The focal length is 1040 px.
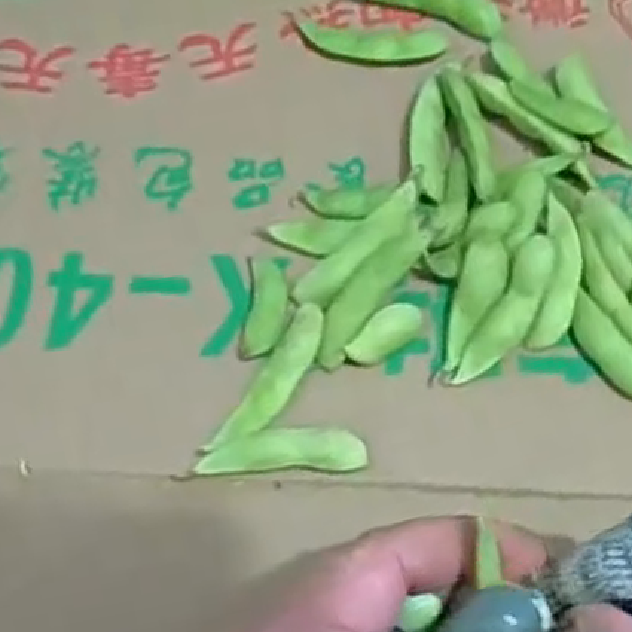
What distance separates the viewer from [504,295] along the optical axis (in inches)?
12.46

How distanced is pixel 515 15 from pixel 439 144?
67 millimetres

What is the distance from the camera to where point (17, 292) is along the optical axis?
0.336 meters

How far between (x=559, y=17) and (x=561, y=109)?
0.053m

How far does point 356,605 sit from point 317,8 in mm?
234

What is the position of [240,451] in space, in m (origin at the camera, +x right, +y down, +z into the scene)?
(-0.022, 0.039, 0.301)

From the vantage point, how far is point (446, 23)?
375mm

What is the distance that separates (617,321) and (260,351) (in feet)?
0.358

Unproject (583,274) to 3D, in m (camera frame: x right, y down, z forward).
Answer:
(0.083, -0.013, 0.317)

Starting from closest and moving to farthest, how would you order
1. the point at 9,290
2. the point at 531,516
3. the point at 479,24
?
the point at 531,516 < the point at 9,290 < the point at 479,24

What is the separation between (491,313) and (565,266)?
0.028m

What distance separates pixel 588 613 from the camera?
0.756ft

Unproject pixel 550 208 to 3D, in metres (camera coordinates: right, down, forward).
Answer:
(0.074, -0.034, 0.325)

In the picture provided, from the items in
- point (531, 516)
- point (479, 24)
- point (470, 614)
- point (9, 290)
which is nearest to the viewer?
point (470, 614)

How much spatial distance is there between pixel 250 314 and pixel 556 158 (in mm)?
112

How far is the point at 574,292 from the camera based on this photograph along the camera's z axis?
1.038ft

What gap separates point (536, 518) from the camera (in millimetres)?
297

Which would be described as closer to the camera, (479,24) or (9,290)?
(9,290)

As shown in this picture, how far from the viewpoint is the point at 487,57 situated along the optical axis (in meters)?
0.365

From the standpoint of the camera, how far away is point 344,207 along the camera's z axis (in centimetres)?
34.0

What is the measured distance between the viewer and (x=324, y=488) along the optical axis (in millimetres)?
304

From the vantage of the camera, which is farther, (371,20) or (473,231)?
(371,20)

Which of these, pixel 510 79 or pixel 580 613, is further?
pixel 510 79
